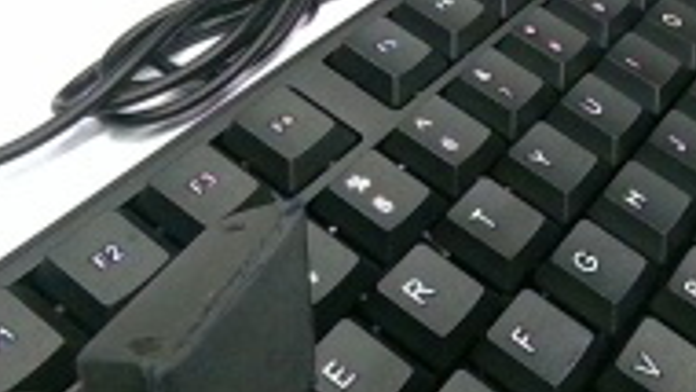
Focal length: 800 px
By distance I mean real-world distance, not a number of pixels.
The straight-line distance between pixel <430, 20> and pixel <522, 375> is 81mm.
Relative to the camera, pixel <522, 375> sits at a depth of 124mm.
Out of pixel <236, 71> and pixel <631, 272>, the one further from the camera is pixel <236, 71>.
